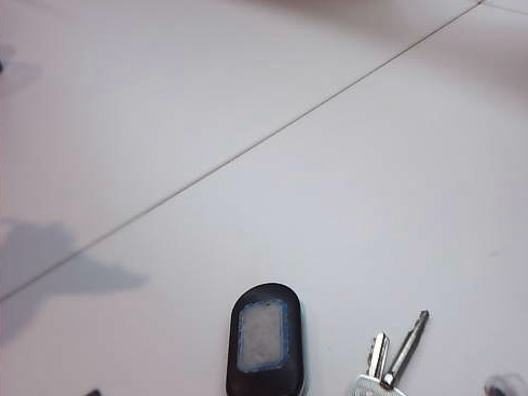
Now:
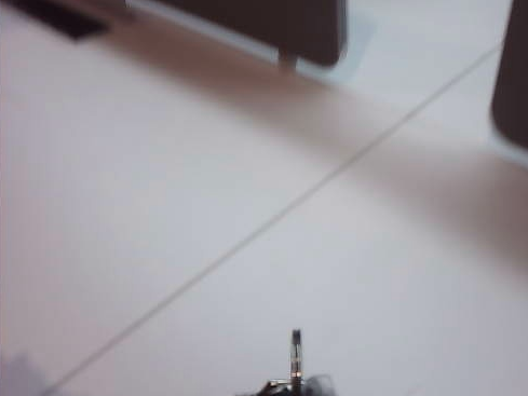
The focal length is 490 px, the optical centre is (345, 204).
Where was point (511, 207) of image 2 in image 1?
out of view
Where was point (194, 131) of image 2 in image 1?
[242, 30]
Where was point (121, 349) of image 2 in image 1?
[157, 219]
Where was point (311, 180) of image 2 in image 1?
[368, 65]
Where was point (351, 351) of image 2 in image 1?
[416, 218]
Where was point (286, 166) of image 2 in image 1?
[340, 54]
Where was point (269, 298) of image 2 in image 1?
[320, 171]
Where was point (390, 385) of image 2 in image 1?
[464, 251]
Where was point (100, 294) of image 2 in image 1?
[139, 171]
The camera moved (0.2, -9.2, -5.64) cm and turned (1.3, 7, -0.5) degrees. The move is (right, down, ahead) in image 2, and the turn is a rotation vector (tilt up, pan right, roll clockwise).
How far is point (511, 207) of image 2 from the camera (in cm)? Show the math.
In image 1: out of view, so can't triangulate
Estimated depth ≈ 46.4 cm
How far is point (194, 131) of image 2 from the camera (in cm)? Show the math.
In image 1: (242, 30)
Lens distortion: small
Corrected for the turn = (242, 30) rotated by (-1.3, -7, 0.5) degrees = (180, 36)
Shift in y = 36 - 131 = -95 px
Pixels from centre = 36 - 204 = -168 px
Depth = (focal length * move down - pixels from centre * move ahead) / shift = (490 * (-9.2) - (-168) * (-5.64)) / (-95) = (-4508 - 947.52) / (-95) = -5455.52 / (-95) = 57.4 cm
